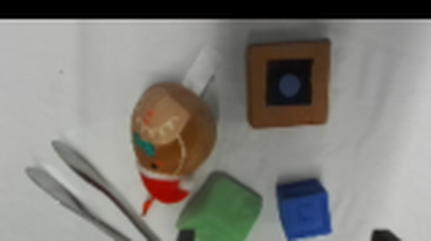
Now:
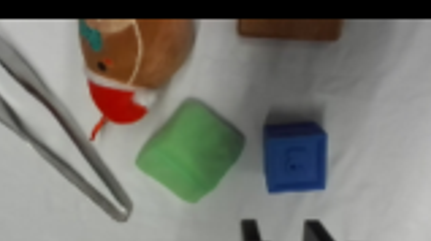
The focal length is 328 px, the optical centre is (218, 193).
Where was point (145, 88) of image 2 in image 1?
[185, 174]
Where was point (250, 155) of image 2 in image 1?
[268, 212]
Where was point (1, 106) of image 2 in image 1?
[66, 195]
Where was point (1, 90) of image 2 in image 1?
[66, 183]
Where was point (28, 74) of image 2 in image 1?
[88, 169]
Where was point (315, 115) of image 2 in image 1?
[315, 174]
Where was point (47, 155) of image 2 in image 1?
[105, 229]
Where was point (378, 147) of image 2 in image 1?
[368, 192]
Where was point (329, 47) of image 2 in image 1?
[319, 124]
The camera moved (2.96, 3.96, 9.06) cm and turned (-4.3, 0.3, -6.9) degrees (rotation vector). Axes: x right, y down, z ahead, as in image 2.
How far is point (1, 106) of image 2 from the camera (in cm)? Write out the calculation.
Same point in image 1: (66, 195)
Lens distortion: small
Corrected for the turn = (66, 195) rotated by (4.3, -0.3, 6.9) degrees = (66, 152)
Disparity in x = 66 − 1 = 65 px
Pixels from centre = 66 − 218 = -152 px
Depth = (focal length × move right − pixels from centre × move ahead) / disparity = (328 × 2.96 − (-152) × 9.06) / 65 = (970.88 − (-1377.12)) / 65 = 2348 / 65 = 36.1 cm
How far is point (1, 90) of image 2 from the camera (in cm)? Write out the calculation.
Same point in image 1: (66, 183)
Lens distortion: small
Corrected for the turn = (66, 183) rotated by (4.3, -0.3, 6.9) degrees = (67, 140)
Disparity in x = 67 − 1 = 66 px
Pixels from centre = 67 − 218 = -151 px
Depth = (focal length × move right − pixels from centre × move ahead) / disparity = (328 × 2.96 − (-151) × 9.06) / 66 = (970.88 − (-1368.06)) / 66 = 2338.94 / 66 = 35.4 cm
